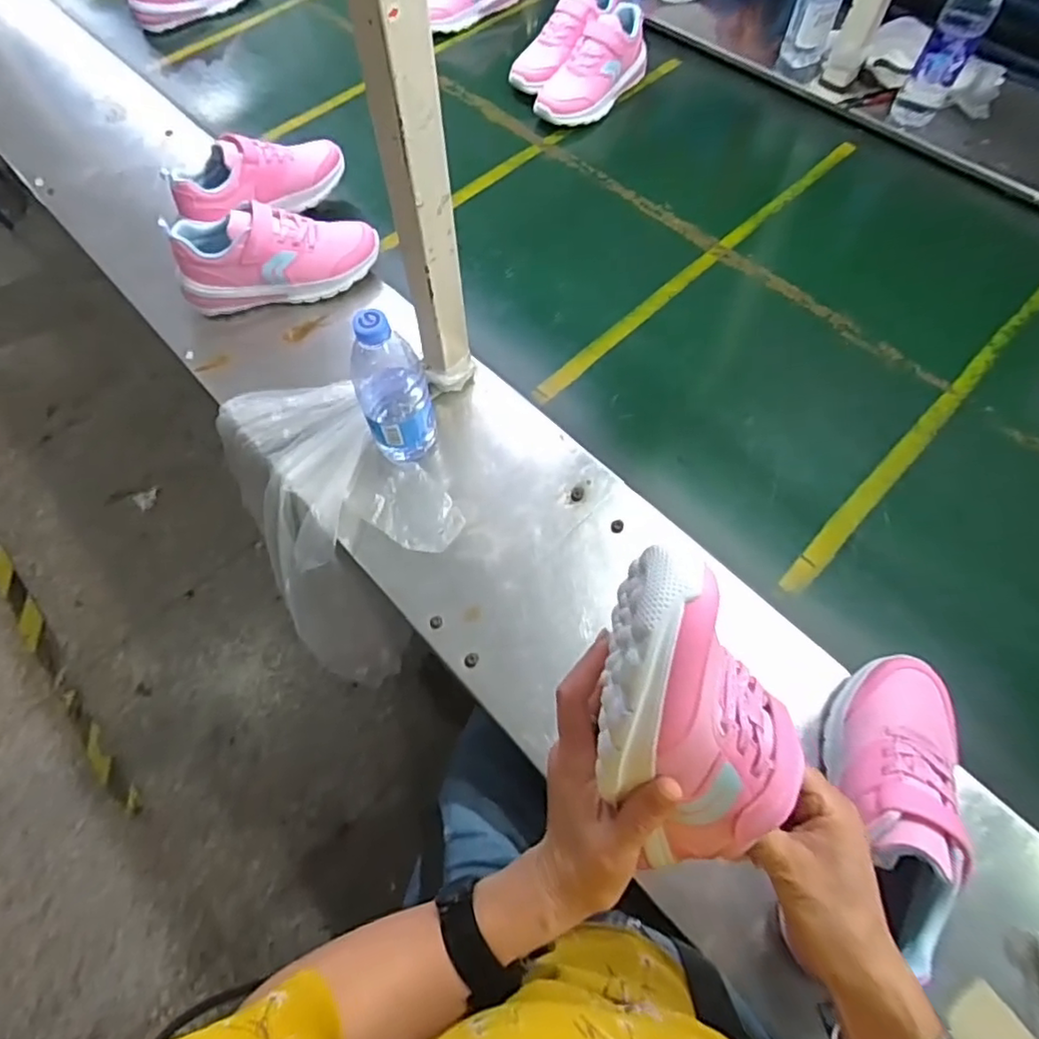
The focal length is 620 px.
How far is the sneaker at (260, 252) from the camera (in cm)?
80.5
